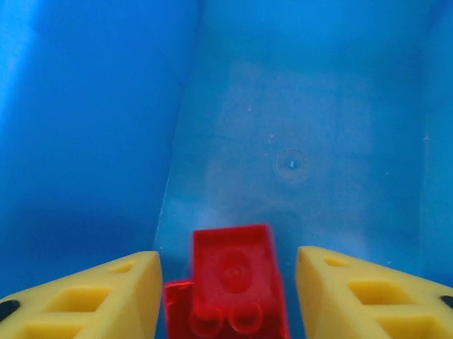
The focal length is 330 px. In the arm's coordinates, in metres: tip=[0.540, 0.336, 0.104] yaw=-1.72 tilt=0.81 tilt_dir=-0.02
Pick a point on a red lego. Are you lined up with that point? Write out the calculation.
Red lego: pixel (232, 283)
Spot straight below the gripper: (240, 264)
Offset right in the image: about -0.004 m
Offset up in the image: about -0.007 m
Image right, in the arm's axes = (cos(yaw), sin(yaw)) = (cos(-1.72), sin(-1.72)) = (-0.149, -0.989)
Image up, in the arm's axes = (-sin(yaw), cos(yaw)) = (0.989, -0.149)
Move = offset right * image right + offset up * image up = -0.004 * (-0.149, -0.989) + (-0.007) * (0.989, -0.149) = (-0.006, 0.005) m
Target = tip + move = (0.540, 0.336) + (-0.006, 0.005) = (0.534, 0.341) m
Distance to move = sqrt((-0.006)^2 + 0.005^2) = 0.008 m
Lined up (within 0.02 m)? 0.008 < 0.02, so yes
